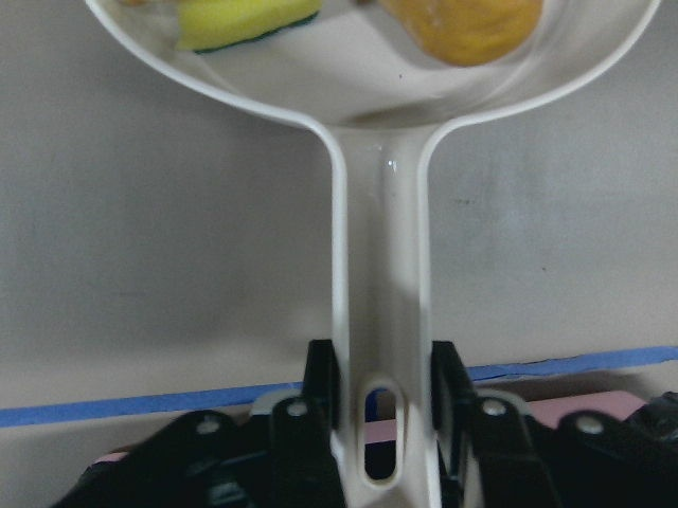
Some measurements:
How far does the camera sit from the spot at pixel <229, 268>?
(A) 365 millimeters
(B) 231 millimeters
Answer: B
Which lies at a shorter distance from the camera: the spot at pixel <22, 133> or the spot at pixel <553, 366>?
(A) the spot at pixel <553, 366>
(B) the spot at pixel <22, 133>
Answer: B
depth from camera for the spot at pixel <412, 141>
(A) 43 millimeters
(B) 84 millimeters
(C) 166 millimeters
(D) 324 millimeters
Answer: C
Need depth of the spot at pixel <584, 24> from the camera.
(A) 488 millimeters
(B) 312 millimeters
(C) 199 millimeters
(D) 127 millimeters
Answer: C
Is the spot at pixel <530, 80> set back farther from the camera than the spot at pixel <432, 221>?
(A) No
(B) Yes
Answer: A
